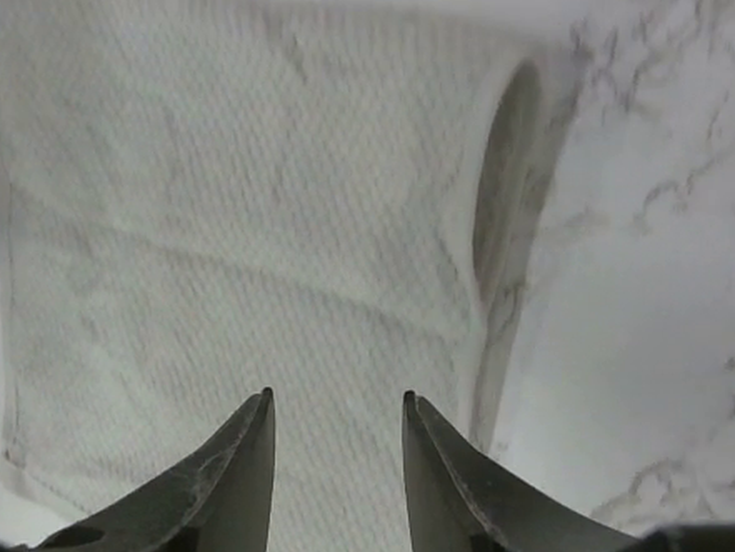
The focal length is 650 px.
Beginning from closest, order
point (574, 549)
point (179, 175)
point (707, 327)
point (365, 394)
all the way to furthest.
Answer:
point (574, 549) < point (707, 327) < point (365, 394) < point (179, 175)

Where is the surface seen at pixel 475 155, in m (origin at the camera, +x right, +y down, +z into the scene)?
(0.033, -0.036, 0.203)

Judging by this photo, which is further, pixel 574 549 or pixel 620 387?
pixel 620 387

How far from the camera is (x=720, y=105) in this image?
0.565 ft

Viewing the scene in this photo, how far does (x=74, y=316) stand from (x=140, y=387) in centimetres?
5.1

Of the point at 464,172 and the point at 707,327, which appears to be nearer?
the point at 707,327

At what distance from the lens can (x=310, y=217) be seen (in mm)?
232

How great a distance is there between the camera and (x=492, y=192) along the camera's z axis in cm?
20.1

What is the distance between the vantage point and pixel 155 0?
0.847 ft

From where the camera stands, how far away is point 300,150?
0.762ft

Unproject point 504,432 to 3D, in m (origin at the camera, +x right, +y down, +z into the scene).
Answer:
(0.043, 0.050, 0.205)

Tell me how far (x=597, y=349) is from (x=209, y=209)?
15.1cm

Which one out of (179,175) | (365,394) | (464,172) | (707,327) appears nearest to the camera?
(707,327)

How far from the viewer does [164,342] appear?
271mm

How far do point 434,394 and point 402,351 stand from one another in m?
0.018

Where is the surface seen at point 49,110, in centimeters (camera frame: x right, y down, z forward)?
(-14.4, -7.4, 29.4)

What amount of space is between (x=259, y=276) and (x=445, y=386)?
82mm

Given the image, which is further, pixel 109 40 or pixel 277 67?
pixel 109 40

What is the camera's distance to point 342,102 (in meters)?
0.223

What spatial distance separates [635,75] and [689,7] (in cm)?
2.0

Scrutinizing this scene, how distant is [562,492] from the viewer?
0.650 feet

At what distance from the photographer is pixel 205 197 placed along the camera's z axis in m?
0.255
